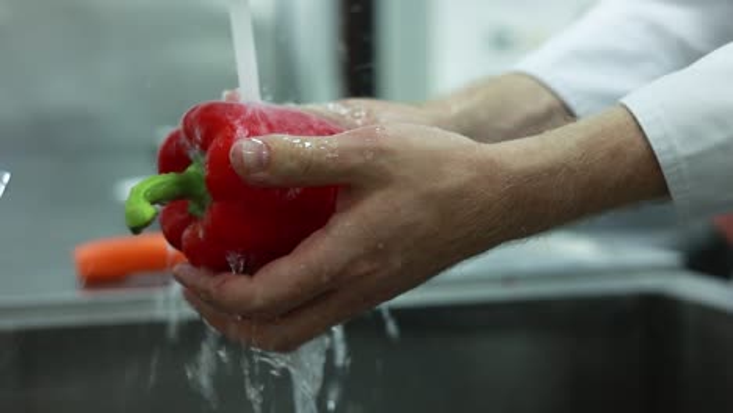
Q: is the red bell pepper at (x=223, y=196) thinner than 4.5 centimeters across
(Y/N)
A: N
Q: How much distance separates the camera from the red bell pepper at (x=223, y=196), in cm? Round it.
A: 69 centimeters, roughly.
